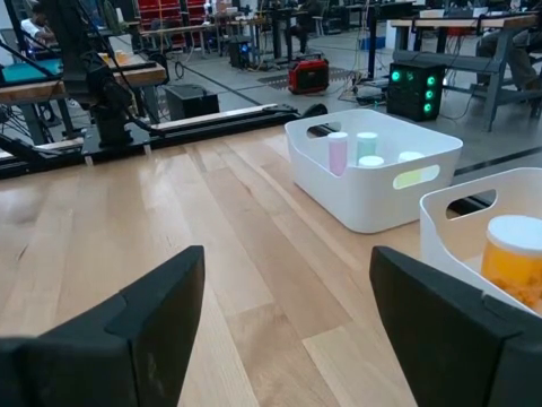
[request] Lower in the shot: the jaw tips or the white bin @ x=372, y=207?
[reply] The jaw tips
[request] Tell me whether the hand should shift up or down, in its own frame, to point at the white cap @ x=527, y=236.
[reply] Down
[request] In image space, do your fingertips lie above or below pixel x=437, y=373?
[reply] Above
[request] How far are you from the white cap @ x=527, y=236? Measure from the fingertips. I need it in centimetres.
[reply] 23.6 cm
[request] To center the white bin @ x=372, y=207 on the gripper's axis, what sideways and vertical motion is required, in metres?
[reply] Right 0.110 m, down 0.080 m
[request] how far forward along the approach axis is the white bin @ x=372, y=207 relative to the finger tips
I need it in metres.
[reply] 0.257 m
